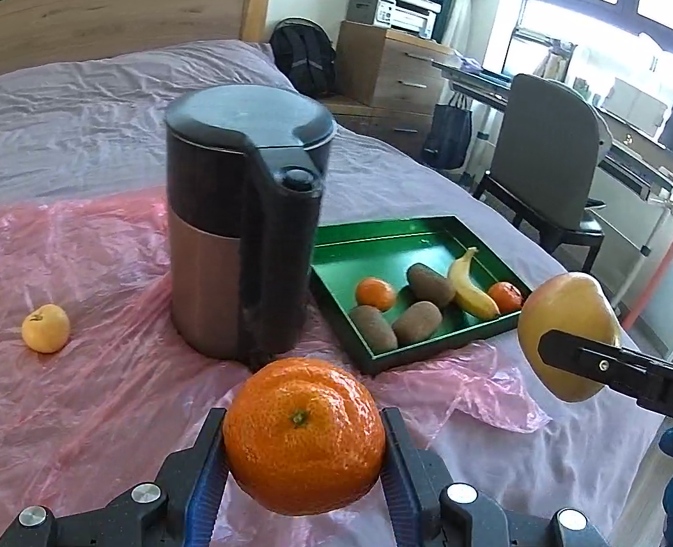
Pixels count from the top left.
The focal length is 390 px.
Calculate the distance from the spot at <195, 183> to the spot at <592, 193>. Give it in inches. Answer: 72.2 in
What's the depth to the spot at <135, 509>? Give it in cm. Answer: 6.1 cm
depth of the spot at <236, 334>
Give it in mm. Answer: 351 mm
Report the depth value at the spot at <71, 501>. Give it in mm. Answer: 203 mm
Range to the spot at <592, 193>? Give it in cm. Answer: 151.6 cm
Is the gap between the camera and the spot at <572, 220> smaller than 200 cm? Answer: Yes
